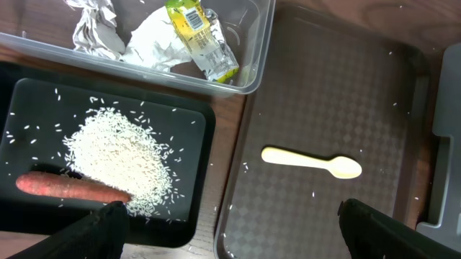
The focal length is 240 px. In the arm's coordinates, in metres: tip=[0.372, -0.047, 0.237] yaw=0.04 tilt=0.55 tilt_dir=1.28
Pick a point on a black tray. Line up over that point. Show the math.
Black tray: pixel (34, 216)
Going straight down, the gripper lands at: (198, 162)
Offset right in the image ≈ -0.207 m
Offset up in the image ≈ -0.068 m
Image right, in the arm's axes = (cos(yaw), sin(yaw)) = (cos(0.04), sin(0.04)) = (0.999, 0.040)
Image up, in the arm's axes = (-sin(yaw), cos(yaw)) = (-0.040, 0.999)
Move = offset right × image right + offset up × image up = -0.207 × (0.999, 0.040) + (-0.068) × (-0.040, 0.999) = (-0.204, -0.076) m
New position = tip + move = (0.372, -0.047) + (-0.204, -0.076) = (0.168, -0.123) m
Distance to move = √((-0.204)² + (-0.076)²) = 0.218 m
Lined up to begin with (within 0.02 m)? 0.218 ≥ 0.02, so no
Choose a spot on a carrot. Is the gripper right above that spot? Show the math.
Carrot: pixel (40, 183)
Going straight down, the gripper lands at: (198, 162)
Offset right in the image ≈ -0.190 m
Offset up in the image ≈ -0.023 m
Image right, in the arm's axes = (cos(yaw), sin(yaw)) = (cos(0.04), sin(0.04)) = (0.999, 0.040)
Image up, in the arm's axes = (-sin(yaw), cos(yaw)) = (-0.040, 0.999)
Move = offset right × image right + offset up × image up = -0.190 × (0.999, 0.040) + (-0.023) × (-0.040, 0.999) = (-0.189, -0.031) m
New position = tip + move = (0.372, -0.047) + (-0.189, -0.031) = (0.183, -0.078) m
Distance to move = √((-0.189)² + (-0.031)²) = 0.192 m
Lined up (within 0.02 m)? 0.192 ≥ 0.02, so no
